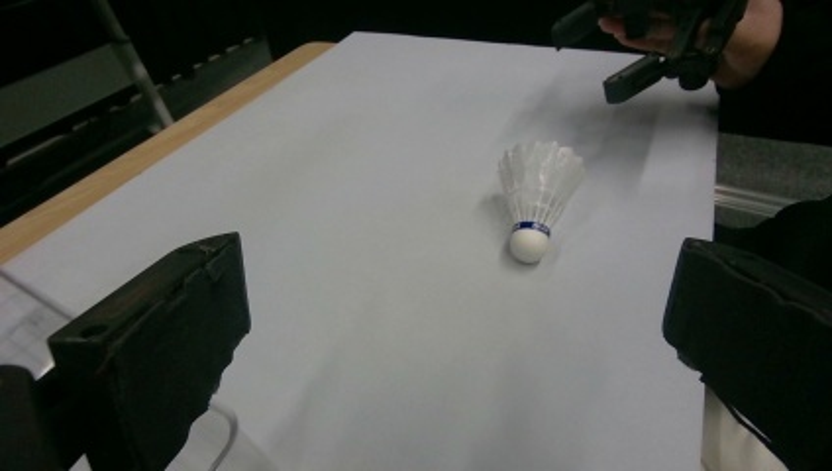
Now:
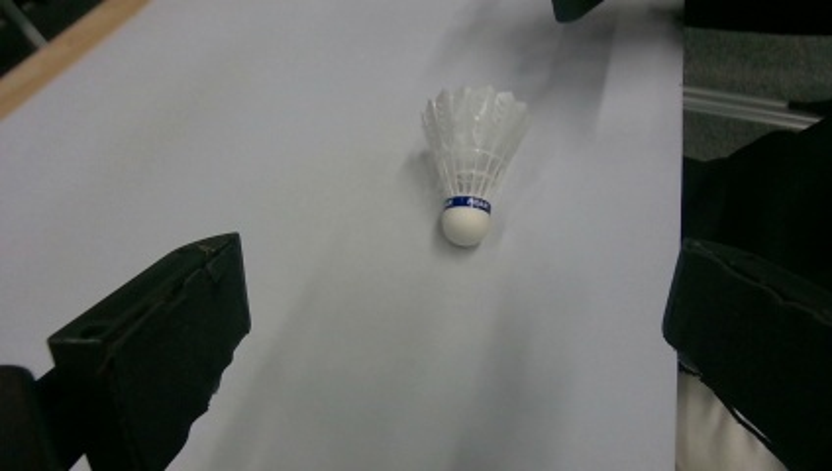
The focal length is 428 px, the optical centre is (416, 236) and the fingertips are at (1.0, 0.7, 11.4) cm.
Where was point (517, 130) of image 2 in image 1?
[574, 177]
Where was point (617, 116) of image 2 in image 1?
[657, 179]
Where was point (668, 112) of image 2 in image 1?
[701, 179]
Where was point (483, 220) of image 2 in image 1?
[544, 242]
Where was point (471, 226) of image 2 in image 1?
[534, 245]
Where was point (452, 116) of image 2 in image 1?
[523, 162]
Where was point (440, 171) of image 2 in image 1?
[510, 205]
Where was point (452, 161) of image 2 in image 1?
[521, 195]
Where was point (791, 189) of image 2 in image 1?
[811, 240]
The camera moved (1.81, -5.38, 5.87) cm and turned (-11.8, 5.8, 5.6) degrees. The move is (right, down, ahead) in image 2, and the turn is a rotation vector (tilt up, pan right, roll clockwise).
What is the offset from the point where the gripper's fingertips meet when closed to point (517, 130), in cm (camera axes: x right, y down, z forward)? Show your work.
Match in image 1: (574, 177)
Lens distortion: small
Without the rotation = (574, 177) rotated by (11.8, -5.8, -5.6) degrees = (522, 73)
Shift in y = 73 − 130 = -57 px
Pixels from centre = 73 − 236 = -163 px
Depth = (focal length × move down − pixels from centre × move ahead) ÷ shift = (428 × (-5.38) − (-163) × 5.87) ÷ (-57) = (-2302.64 − (-956.81)) ÷ (-57) = -1345.83 ÷ (-57) = 23.6 cm
Right of the camera = (x − centre x) × depth ÷ focal length = (517 − 416) × 23.6 ÷ 428 = 5.6 cm
Down from the camera = (y − centre y) × depth ÷ focal length = (130 − 236) × 23.6 ÷ 428 = -5.8 cm
Offset = (right, down, depth) − fingertips = (5.6, -5.8, 23.6) − (1.0, 0.7, 11.4) = (4.6, -6.5, 12.2) cm
Between the fingers? no
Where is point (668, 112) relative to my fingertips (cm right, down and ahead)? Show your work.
Match in image 1: (701, 179)
Lens distortion: small
Without the rotation = (701, 179) rotated by (11.8, -5.8, -5.6) degrees = (645, 66)
Shift in y = 66 − 112 = -46 px
Pixels from centre = 66 − 236 = -170 px
Depth = (focal length × move down − pixels from centre × move ahead) ÷ shift = (428 × (-5.38) − (-170) × 5.87) ÷ (-46) = (-2302.64 − (-997.9)) ÷ (-46) = -1304.74 ÷ (-46) = 28.4 cm
Right of the camera ≈ 17.0 cm
Down from the camera ≈ -8.2 cm
Offset = (right, down, depth) − fingertips = (17.0, -8.2, 28.4) − (1.0, 0.7, 11.4) = (16.0, -8.9, 17.0) cm
Between the fingers? no
